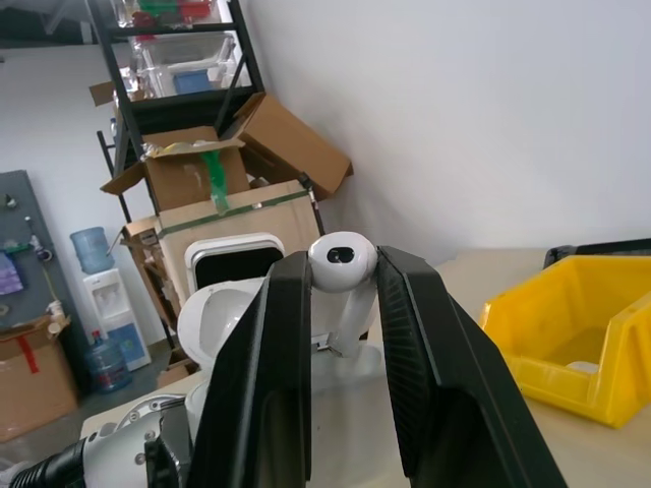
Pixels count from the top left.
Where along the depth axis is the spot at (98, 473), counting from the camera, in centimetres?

19.6 centimetres

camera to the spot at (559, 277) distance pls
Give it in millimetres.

440 millimetres

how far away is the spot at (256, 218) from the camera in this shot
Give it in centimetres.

103.3 centimetres

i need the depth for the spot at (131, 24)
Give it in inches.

46.9 inches

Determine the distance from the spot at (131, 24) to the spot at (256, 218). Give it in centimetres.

72.9 centimetres

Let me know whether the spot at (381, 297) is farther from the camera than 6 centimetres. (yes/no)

Yes

